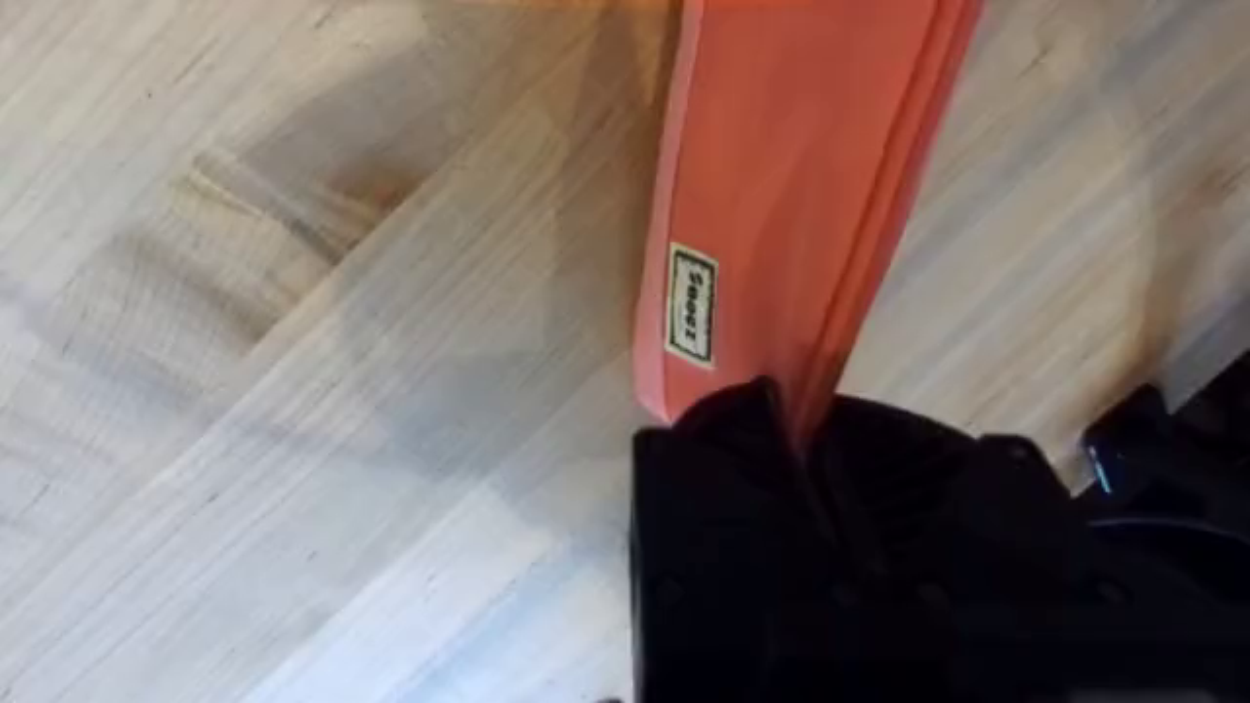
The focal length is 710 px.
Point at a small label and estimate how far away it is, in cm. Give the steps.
Pixel: (692, 270)
Endpoints: (688, 361), (694, 251)
Size in the image = sqrt((694 - 688)**2 + (361 - 251)**2) = 110 px
Actual size ~ 3.3 cm
Distance from the camera = focal length * actual size / size in the image = 710 * 3.3 / 110 = 21.3 cm
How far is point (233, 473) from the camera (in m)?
0.234
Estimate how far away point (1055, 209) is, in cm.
30.0
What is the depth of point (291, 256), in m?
0.213
